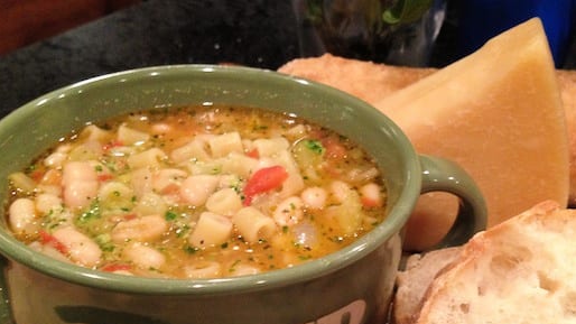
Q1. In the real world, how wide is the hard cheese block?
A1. 6.1 centimeters.

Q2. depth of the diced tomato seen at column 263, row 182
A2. 34.7 centimeters.

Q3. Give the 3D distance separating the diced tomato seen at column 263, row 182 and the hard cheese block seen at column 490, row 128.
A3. 8.1 centimeters.

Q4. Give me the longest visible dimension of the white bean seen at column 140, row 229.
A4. 1.6 centimeters.

